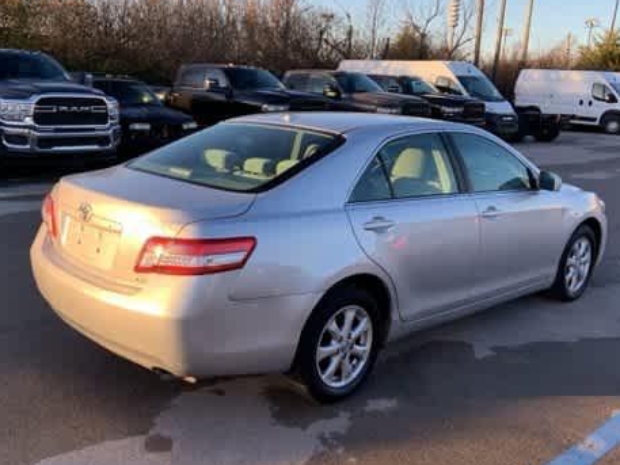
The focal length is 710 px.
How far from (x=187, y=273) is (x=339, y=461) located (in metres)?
1.13

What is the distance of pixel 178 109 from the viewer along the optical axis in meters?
17.1

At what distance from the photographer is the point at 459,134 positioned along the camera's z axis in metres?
4.79

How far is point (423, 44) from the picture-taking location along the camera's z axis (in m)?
38.5

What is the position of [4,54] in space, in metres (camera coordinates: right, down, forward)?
(-5.00, -2.91, 11.67)

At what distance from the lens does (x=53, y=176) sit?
11575mm

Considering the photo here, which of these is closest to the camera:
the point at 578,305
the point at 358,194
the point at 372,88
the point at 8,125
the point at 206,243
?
the point at 206,243

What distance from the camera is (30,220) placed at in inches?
318

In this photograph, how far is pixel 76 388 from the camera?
3887 millimetres

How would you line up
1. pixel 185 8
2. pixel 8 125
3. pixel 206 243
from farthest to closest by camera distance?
pixel 185 8 → pixel 8 125 → pixel 206 243

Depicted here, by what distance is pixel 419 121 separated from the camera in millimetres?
4643

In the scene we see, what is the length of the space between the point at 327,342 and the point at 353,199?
2.54 ft

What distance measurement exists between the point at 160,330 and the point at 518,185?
9.92ft

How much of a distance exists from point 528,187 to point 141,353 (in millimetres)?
3171

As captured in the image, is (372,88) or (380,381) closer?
(380,381)

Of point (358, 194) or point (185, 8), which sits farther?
point (185, 8)

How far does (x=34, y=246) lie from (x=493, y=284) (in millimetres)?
2951

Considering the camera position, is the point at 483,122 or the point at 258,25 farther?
the point at 258,25

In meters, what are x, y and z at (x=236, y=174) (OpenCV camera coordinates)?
(-0.41, -0.32, 3.97)

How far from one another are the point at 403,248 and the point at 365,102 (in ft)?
49.1

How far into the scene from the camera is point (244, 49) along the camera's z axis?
99.7 feet

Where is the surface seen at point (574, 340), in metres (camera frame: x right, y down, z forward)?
(1.88, 0.77, 5.08)

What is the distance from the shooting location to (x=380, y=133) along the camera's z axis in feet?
13.9
